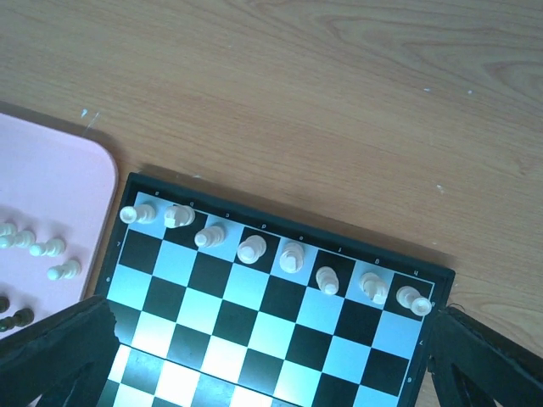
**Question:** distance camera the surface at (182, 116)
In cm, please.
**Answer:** Maybe 29.7 cm.

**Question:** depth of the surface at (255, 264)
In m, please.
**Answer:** About 0.273 m.

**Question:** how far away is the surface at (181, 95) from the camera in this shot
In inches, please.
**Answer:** I'd estimate 11.7 in.

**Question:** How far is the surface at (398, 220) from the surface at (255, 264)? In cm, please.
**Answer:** Roughly 12.5 cm.

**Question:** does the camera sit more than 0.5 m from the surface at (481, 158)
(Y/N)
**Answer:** N

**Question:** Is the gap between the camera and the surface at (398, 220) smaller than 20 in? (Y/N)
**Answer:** Y

